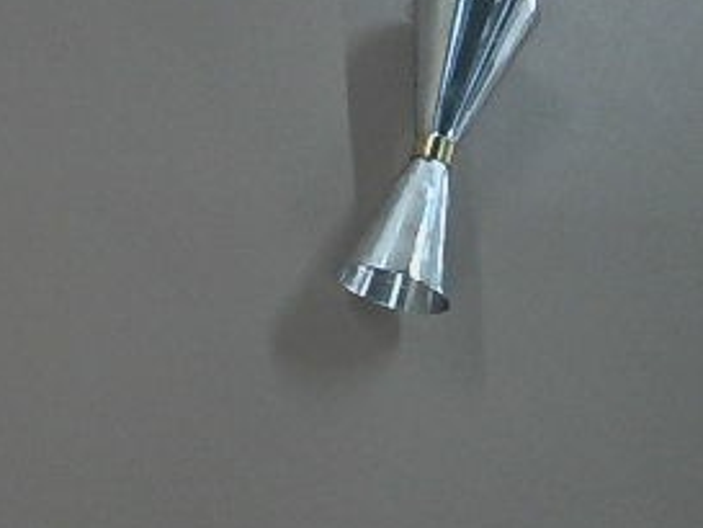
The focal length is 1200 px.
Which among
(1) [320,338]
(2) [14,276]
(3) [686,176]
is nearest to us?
(2) [14,276]

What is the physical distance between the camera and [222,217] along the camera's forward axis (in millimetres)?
425

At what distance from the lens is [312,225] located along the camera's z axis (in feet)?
1.430

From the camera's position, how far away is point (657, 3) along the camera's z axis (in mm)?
507

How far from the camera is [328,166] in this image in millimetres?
444

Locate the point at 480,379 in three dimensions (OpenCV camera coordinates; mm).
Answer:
(46, 42, 441)

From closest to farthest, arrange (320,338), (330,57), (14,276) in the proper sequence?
(14,276) < (320,338) < (330,57)

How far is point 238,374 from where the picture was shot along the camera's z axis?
16.26 inches

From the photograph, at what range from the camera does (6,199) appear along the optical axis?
1.317ft

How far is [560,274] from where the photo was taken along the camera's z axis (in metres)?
0.462

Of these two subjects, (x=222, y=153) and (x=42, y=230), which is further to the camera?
(x=222, y=153)

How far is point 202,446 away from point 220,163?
0.334ft

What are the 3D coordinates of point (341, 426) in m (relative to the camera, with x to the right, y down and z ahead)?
(-0.004, 0.056, 0.420)

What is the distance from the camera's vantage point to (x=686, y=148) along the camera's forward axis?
494 mm

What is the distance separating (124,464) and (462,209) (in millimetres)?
158

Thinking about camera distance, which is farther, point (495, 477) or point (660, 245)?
point (660, 245)

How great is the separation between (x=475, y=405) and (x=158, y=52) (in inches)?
6.75

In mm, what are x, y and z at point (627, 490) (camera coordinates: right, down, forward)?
(98, 81, 448)

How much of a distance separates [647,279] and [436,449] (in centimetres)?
11.0

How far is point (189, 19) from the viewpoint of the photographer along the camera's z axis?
0.440 m

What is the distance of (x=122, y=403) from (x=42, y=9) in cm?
14.6

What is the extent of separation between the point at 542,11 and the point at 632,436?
169mm
